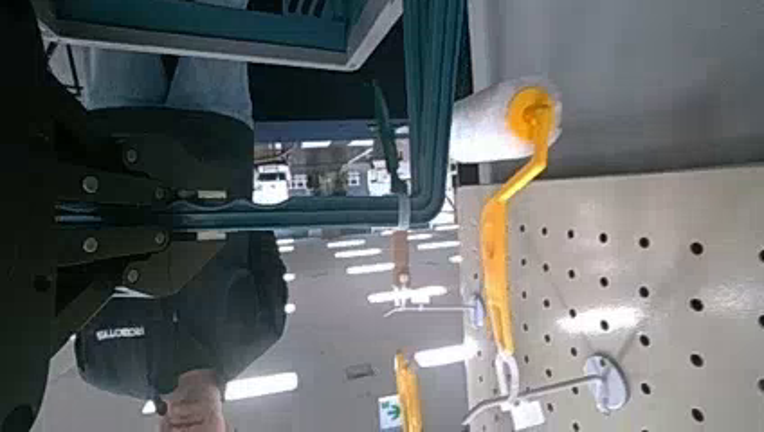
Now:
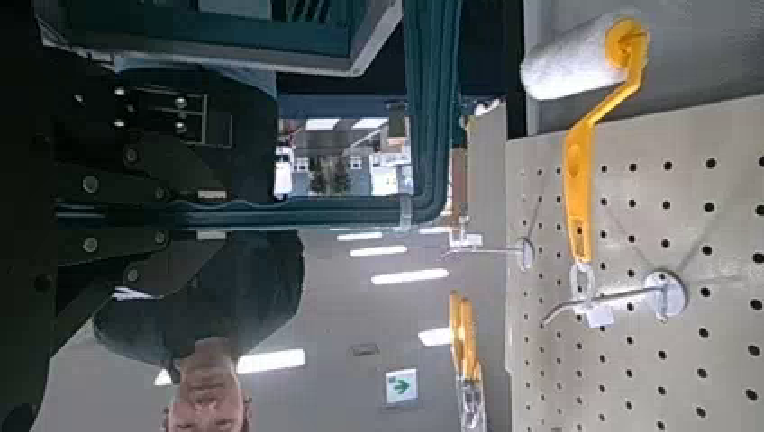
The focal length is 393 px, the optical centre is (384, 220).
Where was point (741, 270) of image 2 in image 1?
[680, 371]
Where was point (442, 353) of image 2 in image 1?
[438, 375]
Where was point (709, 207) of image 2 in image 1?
[644, 292]
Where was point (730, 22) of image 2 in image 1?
[661, 80]
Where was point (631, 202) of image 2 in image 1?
[570, 273]
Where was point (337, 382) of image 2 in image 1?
[331, 407]
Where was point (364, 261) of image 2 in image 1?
[361, 279]
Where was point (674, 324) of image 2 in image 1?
[617, 419]
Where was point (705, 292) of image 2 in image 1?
[645, 389]
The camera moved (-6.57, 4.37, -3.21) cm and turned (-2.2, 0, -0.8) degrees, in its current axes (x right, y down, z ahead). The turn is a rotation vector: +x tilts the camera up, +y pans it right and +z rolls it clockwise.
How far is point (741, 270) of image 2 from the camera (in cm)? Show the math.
In image 1: (680, 371)
Lens distortion: small
Without the rotation = (680, 371) rotated by (2.2, 0, 0.8) degrees = (674, 358)
Shift in y = 358 - 270 = 88 px
Pixels from centre = 358 - 220 = 138 px
Depth = (focal length × move down - pixels from centre × move ahead) / shift = (393 × 4.37 - 138 × (-3.21)) / 88 = (1717.41 - (-442.98)) / 88 = 2160.39 / 88 = 24.5 cm
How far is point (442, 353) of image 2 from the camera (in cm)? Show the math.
In image 1: (438, 375)
Lens distortion: small
Without the rotation = (438, 375) rotated by (2.2, 0, 0.8) degrees = (435, 359)
Shift in x = 435 - 442 = -7 px, too small to triangulate
Depth by eye ≈ 359.0 cm
